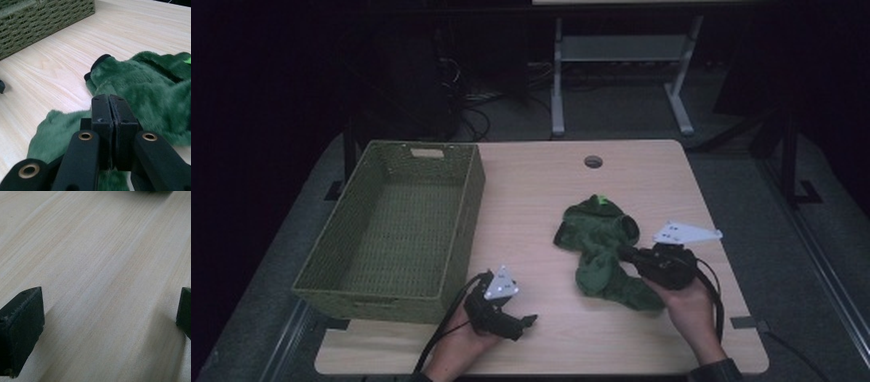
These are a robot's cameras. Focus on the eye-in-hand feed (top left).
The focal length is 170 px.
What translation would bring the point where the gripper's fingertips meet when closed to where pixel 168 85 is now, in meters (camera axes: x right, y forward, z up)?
(0.080, 0.092, 0.018)

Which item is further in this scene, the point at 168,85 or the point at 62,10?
the point at 62,10

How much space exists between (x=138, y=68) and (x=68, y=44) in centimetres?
18.3

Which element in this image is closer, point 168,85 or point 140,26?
point 168,85

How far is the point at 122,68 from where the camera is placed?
0.23m

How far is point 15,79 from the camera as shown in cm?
29.4

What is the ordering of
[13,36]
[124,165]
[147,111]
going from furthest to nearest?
1. [13,36]
2. [147,111]
3. [124,165]

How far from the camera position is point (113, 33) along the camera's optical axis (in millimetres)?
365

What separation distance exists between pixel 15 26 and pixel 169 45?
0.958 feet

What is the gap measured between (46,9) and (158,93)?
0.29 m

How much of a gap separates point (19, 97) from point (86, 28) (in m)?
0.22

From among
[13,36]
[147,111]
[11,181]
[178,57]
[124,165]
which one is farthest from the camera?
[13,36]

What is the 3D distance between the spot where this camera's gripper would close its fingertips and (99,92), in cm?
9.5

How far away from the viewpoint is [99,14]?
0.44 meters

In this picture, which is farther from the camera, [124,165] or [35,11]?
[35,11]

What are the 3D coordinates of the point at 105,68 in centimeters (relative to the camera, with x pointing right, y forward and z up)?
(1.3, 23.3, 3.7)

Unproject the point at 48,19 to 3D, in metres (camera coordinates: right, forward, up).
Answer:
(-0.101, 0.366, 0.163)

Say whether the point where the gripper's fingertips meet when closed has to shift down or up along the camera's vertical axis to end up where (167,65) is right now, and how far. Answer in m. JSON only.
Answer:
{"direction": "up", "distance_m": 0.045}

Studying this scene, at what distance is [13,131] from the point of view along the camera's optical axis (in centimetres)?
22.3

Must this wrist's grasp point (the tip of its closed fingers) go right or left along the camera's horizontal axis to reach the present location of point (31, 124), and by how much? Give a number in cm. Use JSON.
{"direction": "left", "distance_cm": 9.0}

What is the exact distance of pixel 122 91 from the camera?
20.8 centimetres

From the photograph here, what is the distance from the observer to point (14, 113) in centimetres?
24.4

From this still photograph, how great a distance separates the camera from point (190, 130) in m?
0.16

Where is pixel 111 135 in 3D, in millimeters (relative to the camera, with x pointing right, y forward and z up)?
(7, 77, -18)

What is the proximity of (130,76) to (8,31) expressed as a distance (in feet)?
0.82

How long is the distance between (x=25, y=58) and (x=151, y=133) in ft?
1.06

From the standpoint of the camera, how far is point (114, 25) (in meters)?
0.39
